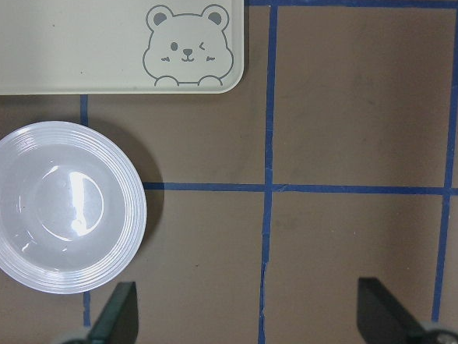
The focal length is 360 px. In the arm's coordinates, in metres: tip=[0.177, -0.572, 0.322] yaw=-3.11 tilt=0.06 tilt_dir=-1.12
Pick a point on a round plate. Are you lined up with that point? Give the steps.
Round plate: at (59, 211)
Going straight down, the gripper lands at: (233, 190)
Gap right in the picture ~ -0.235 m
Gap up in the picture ~ -0.026 m
Picture right, in the arm's axes = (cos(yaw), sin(yaw)) = (cos(-3.11), sin(-3.11)) = (-1.000, -0.032)
Picture up, in the arm's axes = (-sin(yaw), cos(yaw)) = (0.032, -1.000)
Move = gap right * picture right + gap up * picture up = -0.235 * (-1.000, -0.032) + (-0.026) * (0.032, -1.000) = (0.234, 0.034) m
Goal = tip + move = (0.177, -0.572) + (0.234, 0.034) = (0.411, -0.538) m
Distance to move = sqrt(0.234**2 + 0.034**2) = 0.236 m
Lined up (within 0.02 m)? 0.236 >= 0.02, so no
